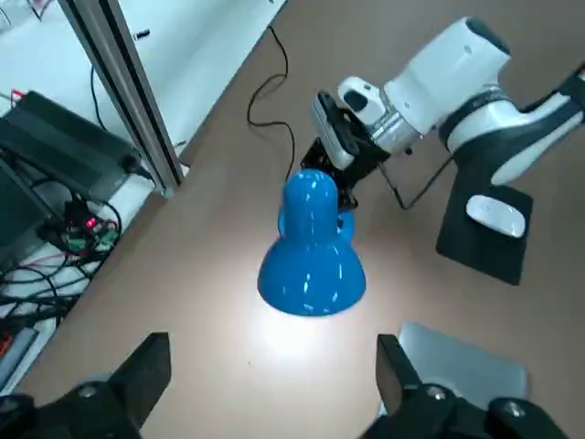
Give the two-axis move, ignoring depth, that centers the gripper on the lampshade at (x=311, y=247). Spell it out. Right: two centimetres; up: one centimetre.
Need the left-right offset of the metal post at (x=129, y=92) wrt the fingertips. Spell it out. Left: twenty centimetres.
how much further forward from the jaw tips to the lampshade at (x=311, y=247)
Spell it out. Seventeen centimetres.
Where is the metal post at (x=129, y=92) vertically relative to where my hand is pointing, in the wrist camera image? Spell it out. Up: eighteen centimetres.
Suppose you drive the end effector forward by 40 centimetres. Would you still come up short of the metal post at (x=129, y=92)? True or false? False.
